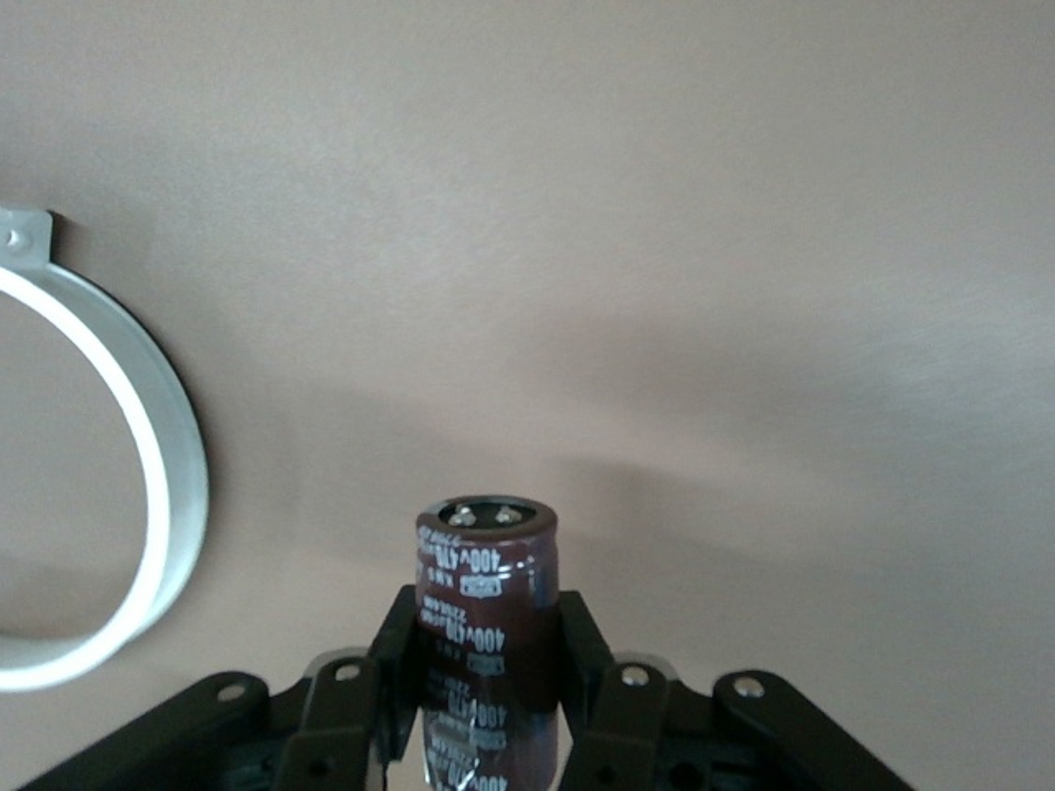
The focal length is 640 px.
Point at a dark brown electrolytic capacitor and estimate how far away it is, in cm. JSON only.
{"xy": [483, 602], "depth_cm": 12.6}
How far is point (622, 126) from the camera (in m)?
0.20
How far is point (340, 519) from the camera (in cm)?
23.7
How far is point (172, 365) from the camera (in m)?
0.23
